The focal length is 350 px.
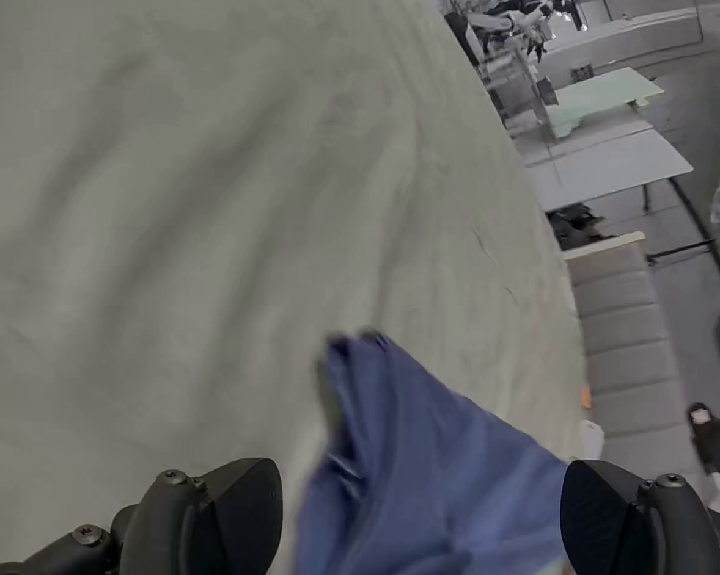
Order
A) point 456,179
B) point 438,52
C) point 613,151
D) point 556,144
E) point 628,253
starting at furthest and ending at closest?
point 556,144 > point 613,151 > point 628,253 > point 438,52 > point 456,179

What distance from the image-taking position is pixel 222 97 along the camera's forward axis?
0.127 m

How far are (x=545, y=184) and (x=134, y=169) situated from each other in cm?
352.1

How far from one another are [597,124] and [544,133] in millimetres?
670

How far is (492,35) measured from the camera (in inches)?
122.64

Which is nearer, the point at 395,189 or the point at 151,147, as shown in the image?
the point at 151,147

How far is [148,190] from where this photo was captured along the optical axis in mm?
98

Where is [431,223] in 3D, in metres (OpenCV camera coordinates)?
(0.058, -0.053, 0.279)

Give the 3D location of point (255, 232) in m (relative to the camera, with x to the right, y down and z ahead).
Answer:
(-0.041, -0.022, 0.133)

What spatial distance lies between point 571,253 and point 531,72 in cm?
303.3

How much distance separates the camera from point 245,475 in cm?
8.0

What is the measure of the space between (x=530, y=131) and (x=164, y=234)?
4722mm

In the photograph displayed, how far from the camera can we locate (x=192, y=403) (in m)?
0.099

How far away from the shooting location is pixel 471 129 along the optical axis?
0.518m

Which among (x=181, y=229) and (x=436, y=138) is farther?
(x=436, y=138)

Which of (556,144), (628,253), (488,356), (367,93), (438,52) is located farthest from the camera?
(556,144)

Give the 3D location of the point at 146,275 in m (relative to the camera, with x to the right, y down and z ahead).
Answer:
(-0.065, -0.004, 0.094)

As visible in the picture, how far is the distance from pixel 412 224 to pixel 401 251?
0.033m

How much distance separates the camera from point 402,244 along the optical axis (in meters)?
0.228

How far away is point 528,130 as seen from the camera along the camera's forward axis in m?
3.816

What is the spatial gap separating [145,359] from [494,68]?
16.407 ft

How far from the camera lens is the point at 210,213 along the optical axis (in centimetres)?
11.7

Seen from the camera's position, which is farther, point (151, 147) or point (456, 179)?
point (456, 179)
